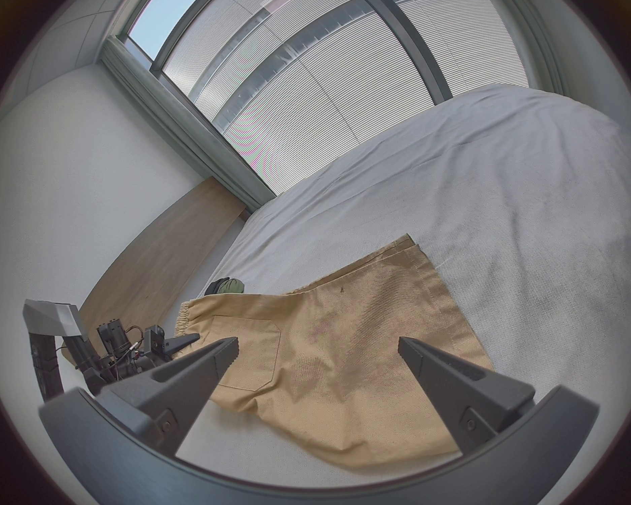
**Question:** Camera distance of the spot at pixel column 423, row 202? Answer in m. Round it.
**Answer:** 0.29 m.

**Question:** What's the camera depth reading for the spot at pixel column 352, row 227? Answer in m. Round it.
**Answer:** 0.38 m.

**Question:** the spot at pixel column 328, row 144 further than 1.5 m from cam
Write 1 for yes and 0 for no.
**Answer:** 0

